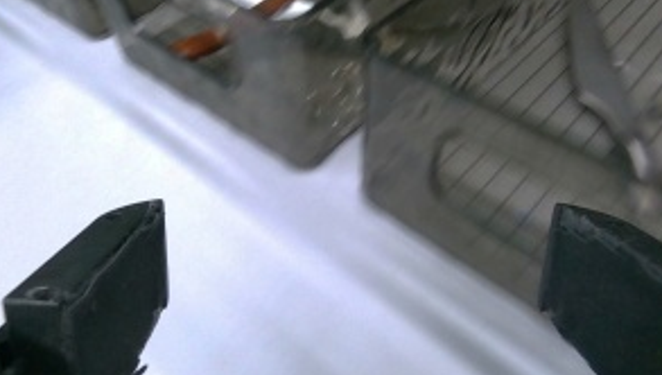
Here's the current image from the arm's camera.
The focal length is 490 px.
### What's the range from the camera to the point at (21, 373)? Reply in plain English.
Around 60 mm.

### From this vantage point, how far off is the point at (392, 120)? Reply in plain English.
The point at (392, 120) sits about 162 mm away.

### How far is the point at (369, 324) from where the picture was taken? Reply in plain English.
That's 175 mm.

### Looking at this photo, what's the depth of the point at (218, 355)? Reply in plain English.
Its depth is about 169 mm.

